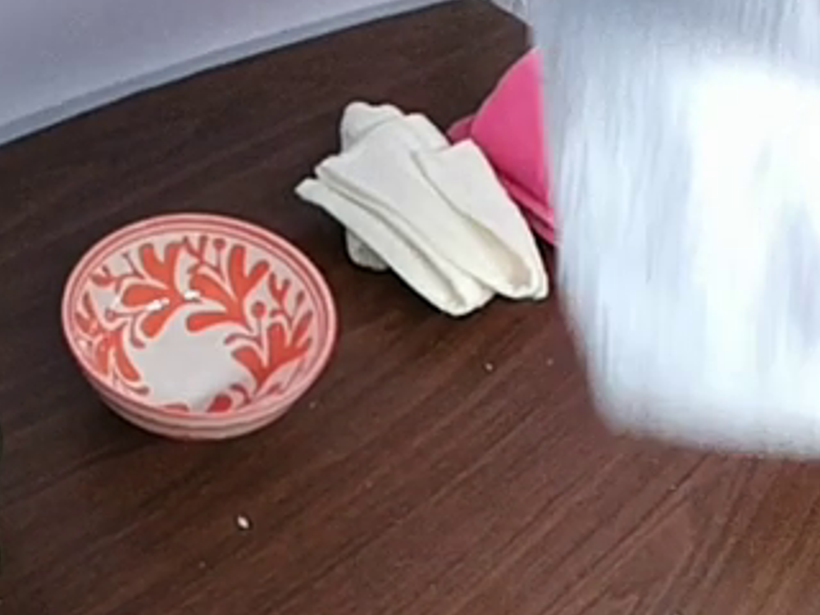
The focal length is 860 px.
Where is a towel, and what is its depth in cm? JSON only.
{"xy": [424, 206], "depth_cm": 44.5}
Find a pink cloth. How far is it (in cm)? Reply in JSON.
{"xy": [508, 126], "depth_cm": 49.4}
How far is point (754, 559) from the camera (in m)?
0.389
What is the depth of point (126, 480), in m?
0.368
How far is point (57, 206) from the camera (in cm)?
46.5
